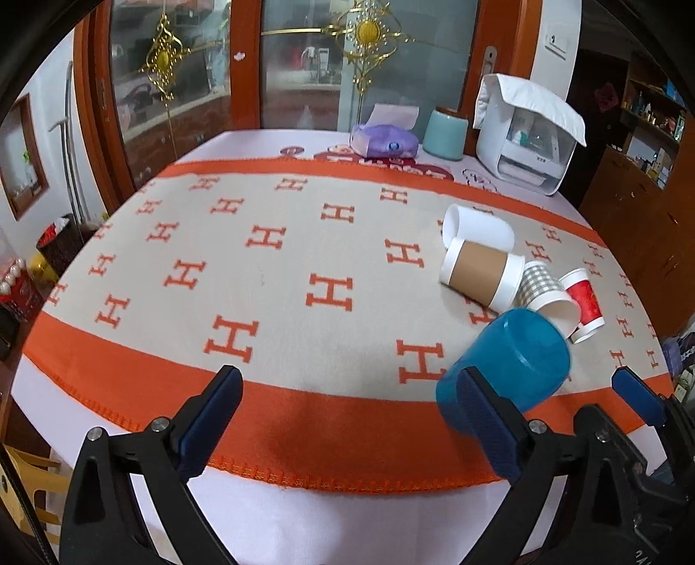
- the surface at <344, 247> depth from viewpoint (centimetres): 31.5
- the surface at <506, 343> distance from lens (centimetres): 12.8
- the surface at <359, 277> depth (from camera) (centimetres): 28.5
- measured distance the surface at <381, 318> to the surface at <344, 247> (centimetres): 10.6
- the surface at <321, 254> camera distance (centimetres): 30.4
